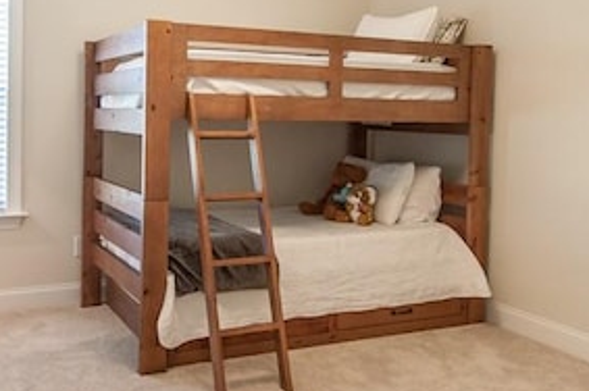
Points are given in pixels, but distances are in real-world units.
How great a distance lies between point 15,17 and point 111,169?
1087 mm

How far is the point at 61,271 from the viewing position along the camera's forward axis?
3.73 metres

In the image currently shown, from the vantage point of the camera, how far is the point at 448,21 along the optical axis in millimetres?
4071

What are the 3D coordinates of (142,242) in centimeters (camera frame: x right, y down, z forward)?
(-71, 22, 287)

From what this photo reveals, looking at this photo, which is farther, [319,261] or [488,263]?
[488,263]

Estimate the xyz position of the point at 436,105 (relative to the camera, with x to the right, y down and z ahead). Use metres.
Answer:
(0.77, -0.52, 3.71)

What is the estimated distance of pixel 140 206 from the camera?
2912 mm

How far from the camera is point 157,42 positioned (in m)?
2.76

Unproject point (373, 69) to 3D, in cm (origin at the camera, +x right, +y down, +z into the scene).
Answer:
(41, -68, 344)

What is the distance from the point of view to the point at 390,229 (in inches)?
146

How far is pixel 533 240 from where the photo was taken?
3.80 metres

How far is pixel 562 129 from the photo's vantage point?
3.60m

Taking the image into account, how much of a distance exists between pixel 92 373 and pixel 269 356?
89 cm

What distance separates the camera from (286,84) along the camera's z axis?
10.5ft

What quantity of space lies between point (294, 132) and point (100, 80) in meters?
1.52

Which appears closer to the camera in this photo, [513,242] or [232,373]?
[232,373]

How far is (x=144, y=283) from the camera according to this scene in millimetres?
2860

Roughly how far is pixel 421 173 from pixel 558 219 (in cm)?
76

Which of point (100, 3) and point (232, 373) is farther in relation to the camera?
point (100, 3)

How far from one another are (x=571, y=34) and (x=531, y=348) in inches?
65.0

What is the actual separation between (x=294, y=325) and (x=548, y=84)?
6.16 feet
